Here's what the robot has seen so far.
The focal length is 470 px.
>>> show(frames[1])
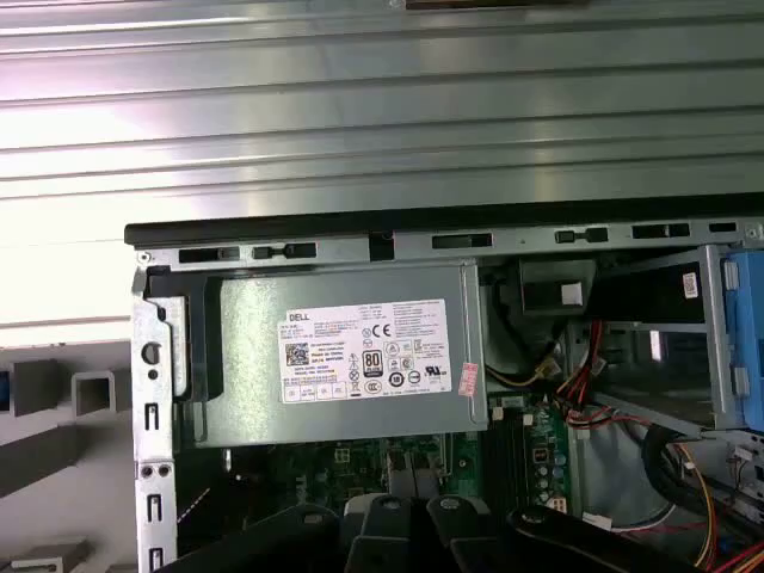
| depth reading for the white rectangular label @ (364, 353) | 22 cm |
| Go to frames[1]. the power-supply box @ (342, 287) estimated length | 12 cm |
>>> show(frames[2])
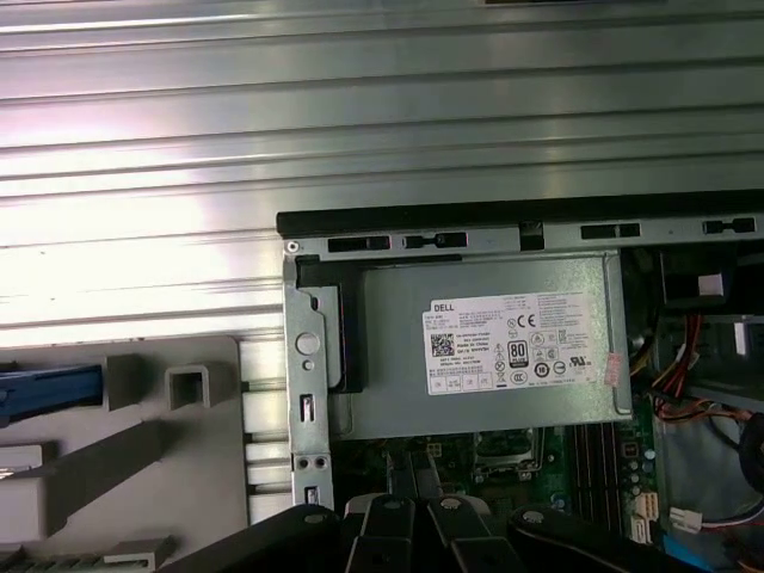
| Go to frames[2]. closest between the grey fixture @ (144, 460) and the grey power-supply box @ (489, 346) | the grey power-supply box |
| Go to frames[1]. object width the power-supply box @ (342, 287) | 8 cm |
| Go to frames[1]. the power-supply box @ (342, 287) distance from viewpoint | 22 cm |
